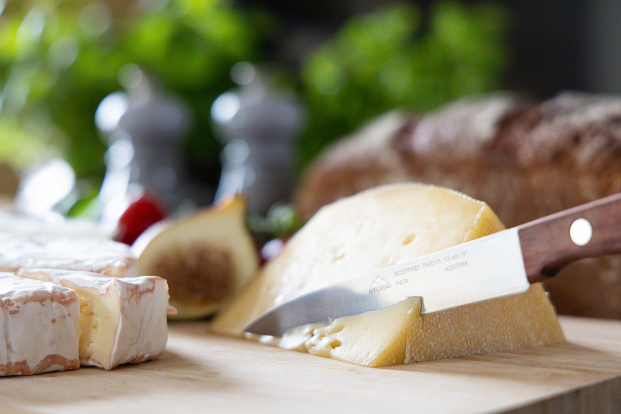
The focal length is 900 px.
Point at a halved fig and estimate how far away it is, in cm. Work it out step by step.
Location: (200, 257)
Edge pixels: (142, 274), (248, 230)
Span in pixels = √((248 - 142)² + (274 - 230)²) = 115 px
Actual span ≈ 6.1 cm
Depth = focal length × actual span / span in pixels = 900 × 6.1 / 115 = 47.7 cm
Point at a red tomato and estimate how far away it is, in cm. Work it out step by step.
Location: (139, 218)
Edge pixels: (117, 238), (157, 200)
Span in pixels = √((157 - 117)² + (238 - 200)²) = 55 px
Actual span ≈ 3.3 cm
Depth = focal length × actual span / span in pixels = 900 × 3.3 / 55 = 54.0 cm
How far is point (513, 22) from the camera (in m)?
0.869
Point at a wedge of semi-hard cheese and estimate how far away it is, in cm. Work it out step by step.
Location: (383, 246)
Edge pixels: (261, 271), (547, 298)
Span in pixels = √((547 - 261)² + (298 - 271)²) = 287 px
Actual span ≈ 12.3 cm
Depth = focal length × actual span / span in pixels = 900 × 12.3 / 287 = 38.6 cm
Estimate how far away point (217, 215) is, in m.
0.485
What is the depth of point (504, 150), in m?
0.519
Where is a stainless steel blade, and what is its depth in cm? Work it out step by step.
Location: (412, 280)
Edge pixels: (246, 329), (521, 257)
Span in pixels = √((521 - 246)² + (329 - 257)²) = 284 px
Actual span ≈ 11.3 cm
Depth = focal length × actual span / span in pixels = 900 × 11.3 / 284 = 35.8 cm
